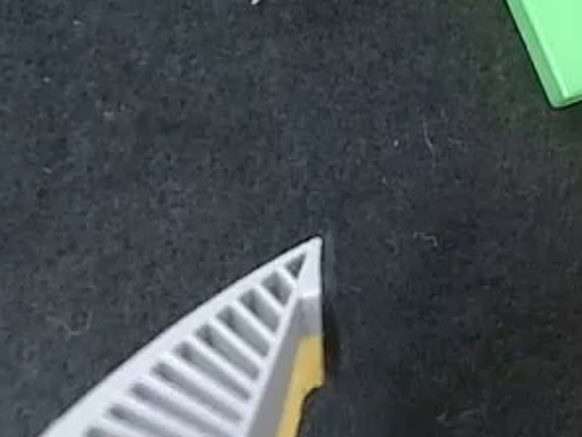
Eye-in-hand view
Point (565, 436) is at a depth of 15 centimeters.
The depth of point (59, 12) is 16 centimeters.
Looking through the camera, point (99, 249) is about 16 centimeters away.
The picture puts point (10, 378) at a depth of 15 centimeters.
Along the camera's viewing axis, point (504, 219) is 16 centimeters out.
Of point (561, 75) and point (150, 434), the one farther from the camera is point (561, 75).
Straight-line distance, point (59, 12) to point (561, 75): 9 centimeters.
